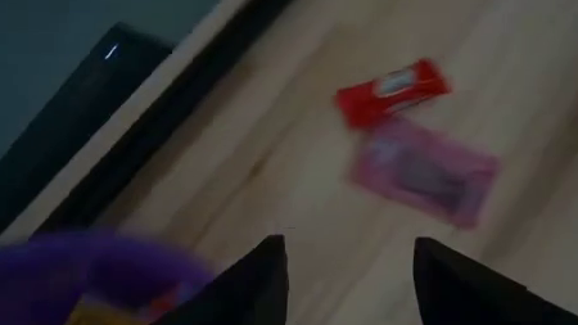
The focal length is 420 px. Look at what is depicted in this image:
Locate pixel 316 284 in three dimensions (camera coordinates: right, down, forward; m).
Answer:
(0.021, 0.092, 0.308)

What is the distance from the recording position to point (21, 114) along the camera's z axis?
3.720 ft

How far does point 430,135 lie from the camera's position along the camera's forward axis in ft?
1.099

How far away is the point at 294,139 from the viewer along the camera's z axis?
1.070ft

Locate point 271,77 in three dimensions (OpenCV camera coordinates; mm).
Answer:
(-13, -66, 333)

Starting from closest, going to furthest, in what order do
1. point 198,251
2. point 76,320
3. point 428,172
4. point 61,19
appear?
point 76,320 → point 198,251 → point 428,172 → point 61,19

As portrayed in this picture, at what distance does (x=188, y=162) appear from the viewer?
316mm

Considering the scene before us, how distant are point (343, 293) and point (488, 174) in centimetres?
15.6

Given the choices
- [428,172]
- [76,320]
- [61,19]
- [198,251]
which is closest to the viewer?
[76,320]

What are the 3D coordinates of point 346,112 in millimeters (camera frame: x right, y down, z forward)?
(46, -39, 330)

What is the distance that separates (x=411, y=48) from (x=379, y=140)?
86 millimetres

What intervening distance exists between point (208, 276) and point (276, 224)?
0.138 m

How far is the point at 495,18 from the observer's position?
0.360 meters

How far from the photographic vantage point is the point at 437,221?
1.065 feet

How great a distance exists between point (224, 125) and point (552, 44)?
0.980 feet

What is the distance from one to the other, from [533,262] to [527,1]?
0.759ft

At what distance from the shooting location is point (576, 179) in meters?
0.342

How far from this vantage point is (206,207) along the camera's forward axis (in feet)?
1.021

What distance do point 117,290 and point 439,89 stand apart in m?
0.273

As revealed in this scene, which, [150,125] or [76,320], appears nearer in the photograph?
[76,320]

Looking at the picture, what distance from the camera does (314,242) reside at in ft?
1.028

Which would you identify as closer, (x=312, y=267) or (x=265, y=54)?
(x=312, y=267)

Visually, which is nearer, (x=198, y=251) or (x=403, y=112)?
(x=198, y=251)
